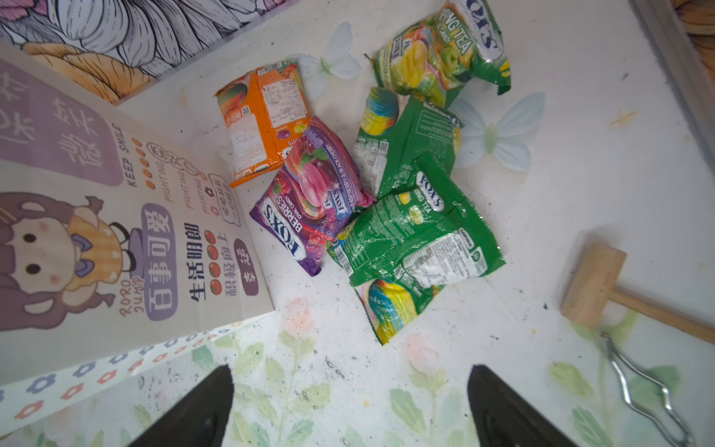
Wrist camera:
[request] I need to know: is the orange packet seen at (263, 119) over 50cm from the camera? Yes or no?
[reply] no
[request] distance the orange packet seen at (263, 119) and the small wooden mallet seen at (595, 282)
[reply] 40.2cm
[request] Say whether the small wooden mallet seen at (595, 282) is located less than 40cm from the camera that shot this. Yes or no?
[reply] yes
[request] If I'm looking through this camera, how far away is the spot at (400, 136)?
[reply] 26.3cm
